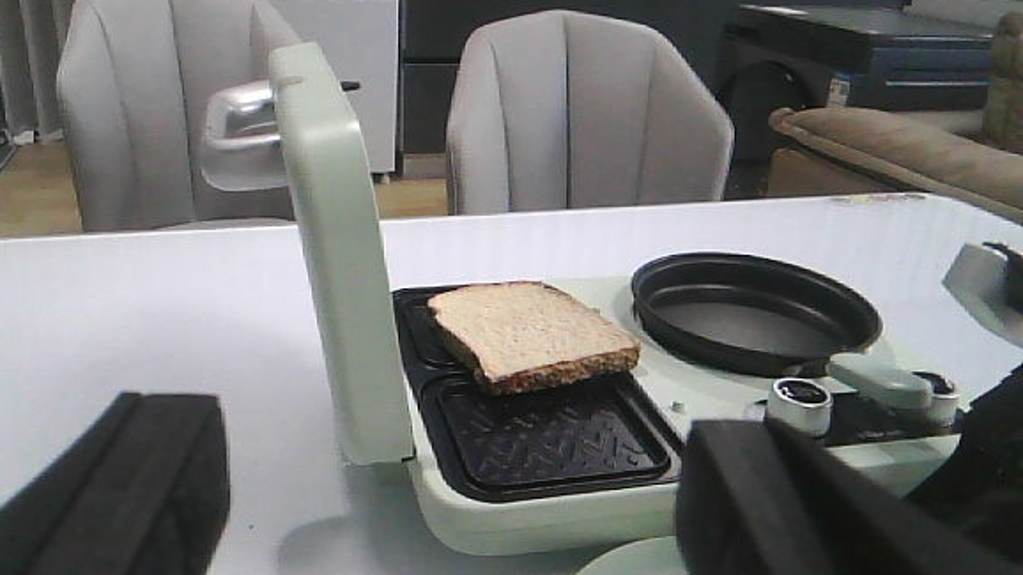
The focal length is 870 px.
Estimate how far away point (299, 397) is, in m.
0.606
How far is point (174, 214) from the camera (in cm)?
170.3
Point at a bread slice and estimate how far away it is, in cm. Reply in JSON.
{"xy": [524, 337], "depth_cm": 54.7}
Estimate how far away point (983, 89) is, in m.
2.105
